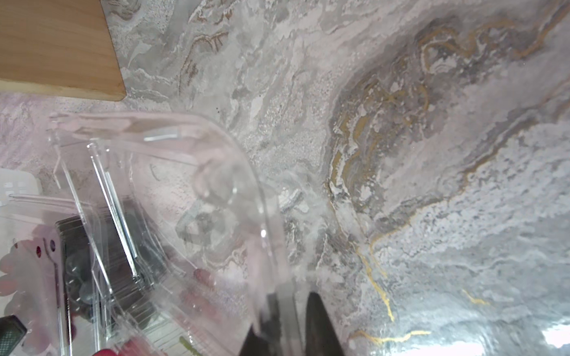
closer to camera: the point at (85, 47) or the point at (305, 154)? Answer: The point at (305, 154), I think.
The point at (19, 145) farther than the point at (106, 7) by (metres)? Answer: Depth difference is 0.136 m.
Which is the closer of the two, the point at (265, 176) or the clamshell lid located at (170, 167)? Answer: The point at (265, 176), it seems.
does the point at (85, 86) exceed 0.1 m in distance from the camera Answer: Yes.
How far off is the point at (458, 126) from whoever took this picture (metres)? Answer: Around 0.132 m.
